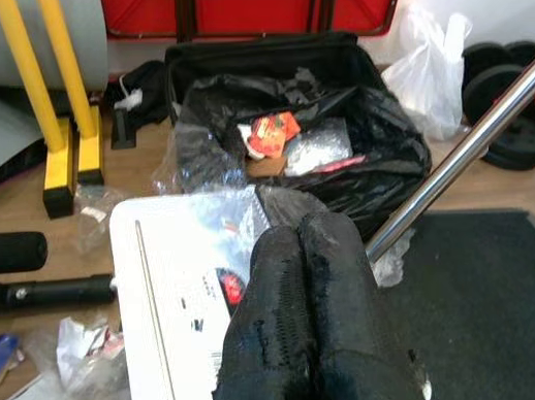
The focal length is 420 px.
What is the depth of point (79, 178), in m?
0.956
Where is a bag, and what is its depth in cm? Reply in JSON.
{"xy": [318, 77], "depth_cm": 104.5}
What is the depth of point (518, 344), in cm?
78.6
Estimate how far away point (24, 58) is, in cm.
86.8
